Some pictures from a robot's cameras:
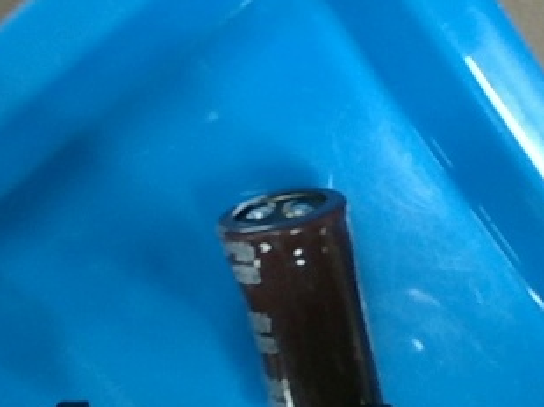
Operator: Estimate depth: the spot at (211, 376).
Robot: 6.8 inches
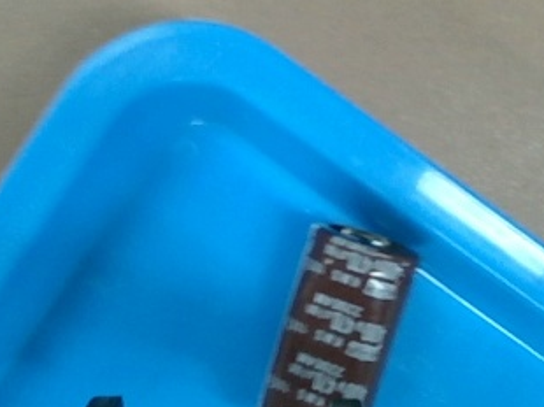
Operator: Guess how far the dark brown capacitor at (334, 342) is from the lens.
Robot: 6.8 inches
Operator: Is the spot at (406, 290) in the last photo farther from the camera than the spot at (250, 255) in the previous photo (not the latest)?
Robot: yep
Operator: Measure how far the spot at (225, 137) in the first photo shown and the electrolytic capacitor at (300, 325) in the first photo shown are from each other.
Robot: 1.8 inches
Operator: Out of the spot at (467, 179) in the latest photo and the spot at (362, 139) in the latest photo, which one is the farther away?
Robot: the spot at (467, 179) in the latest photo
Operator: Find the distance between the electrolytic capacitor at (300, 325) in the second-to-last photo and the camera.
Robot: 5.6 inches
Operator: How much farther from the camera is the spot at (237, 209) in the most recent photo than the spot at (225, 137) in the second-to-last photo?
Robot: 1.2 inches
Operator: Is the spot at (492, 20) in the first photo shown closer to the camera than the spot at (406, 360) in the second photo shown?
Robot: yep
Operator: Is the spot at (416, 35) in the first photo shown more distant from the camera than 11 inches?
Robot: nope
